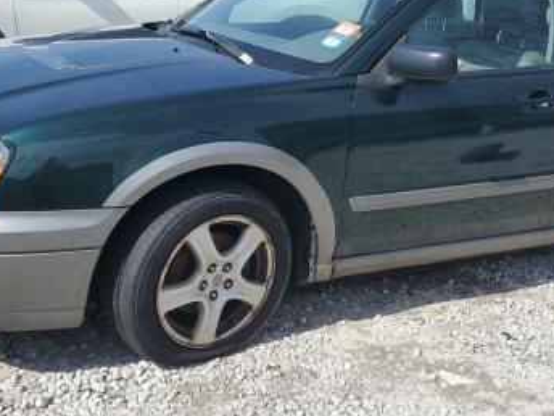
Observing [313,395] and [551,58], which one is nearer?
[313,395]

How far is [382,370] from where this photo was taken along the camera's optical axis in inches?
137

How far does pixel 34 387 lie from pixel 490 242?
6.92ft

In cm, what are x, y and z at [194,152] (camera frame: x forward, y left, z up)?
(313, 30, 20)

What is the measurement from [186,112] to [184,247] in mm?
504

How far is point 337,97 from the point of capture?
11.2ft

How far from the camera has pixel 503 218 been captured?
13.1ft

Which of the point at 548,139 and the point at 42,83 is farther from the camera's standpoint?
the point at 548,139

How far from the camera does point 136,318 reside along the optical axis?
3.19m

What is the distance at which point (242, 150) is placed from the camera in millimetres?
3217

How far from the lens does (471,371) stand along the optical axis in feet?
11.6

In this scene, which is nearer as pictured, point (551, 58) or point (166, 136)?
point (166, 136)

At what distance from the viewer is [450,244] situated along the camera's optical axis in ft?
12.8

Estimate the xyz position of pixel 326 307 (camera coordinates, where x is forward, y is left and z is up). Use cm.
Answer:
(399, -23, -46)

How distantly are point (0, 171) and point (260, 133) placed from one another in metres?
0.93

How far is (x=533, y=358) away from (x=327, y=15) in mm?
1752

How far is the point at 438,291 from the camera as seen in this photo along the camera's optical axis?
4.22 metres

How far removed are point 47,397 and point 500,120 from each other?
2.18 meters

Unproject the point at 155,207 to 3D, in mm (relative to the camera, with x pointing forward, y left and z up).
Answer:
(3182, 442, 4)

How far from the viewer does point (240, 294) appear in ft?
11.2

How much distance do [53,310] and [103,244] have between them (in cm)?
30
